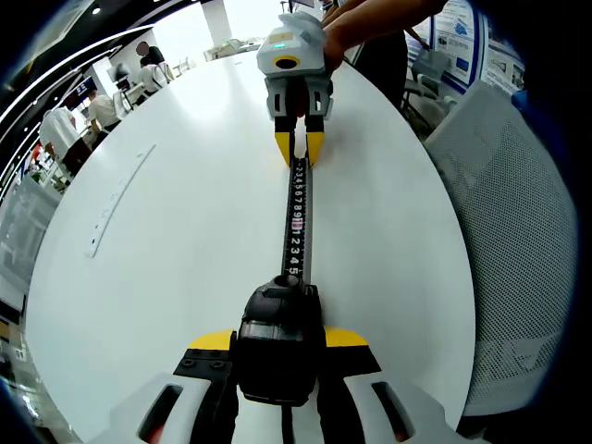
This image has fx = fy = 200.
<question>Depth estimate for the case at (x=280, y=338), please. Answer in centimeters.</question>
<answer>~7.9 cm.</answer>
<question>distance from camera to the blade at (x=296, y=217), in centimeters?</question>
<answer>~21.5 cm.</answer>
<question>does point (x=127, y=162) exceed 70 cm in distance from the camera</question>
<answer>No.</answer>
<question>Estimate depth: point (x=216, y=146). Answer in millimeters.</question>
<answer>~310 mm.</answer>
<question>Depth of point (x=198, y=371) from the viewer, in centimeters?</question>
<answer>~6.1 cm.</answer>
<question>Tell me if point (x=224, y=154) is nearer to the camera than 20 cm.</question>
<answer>No.</answer>
